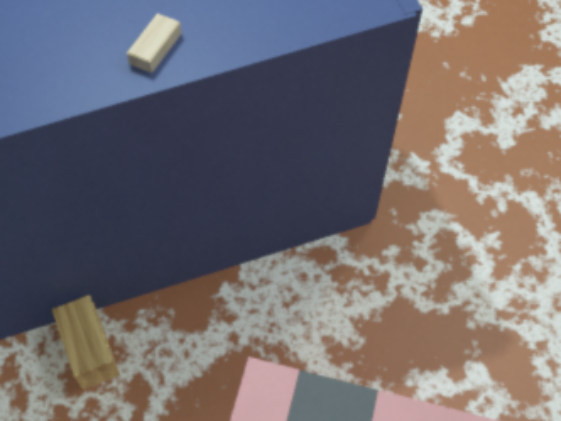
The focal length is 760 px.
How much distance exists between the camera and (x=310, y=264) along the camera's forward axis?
2.518ft

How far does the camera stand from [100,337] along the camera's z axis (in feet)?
2.239

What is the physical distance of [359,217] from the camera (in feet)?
2.532

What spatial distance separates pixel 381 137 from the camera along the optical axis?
2.177ft

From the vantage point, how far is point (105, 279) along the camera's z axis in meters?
0.697

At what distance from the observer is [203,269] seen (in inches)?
29.47

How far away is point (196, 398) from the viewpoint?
0.694 metres

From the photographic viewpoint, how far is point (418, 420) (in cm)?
52.8

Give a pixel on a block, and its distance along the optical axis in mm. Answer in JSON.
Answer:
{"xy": [85, 342], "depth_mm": 680}

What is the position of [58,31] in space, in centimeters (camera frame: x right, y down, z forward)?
(-15.9, -12.7, 54.3)

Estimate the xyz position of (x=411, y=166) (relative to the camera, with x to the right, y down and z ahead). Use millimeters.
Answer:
(136, -45, 829)
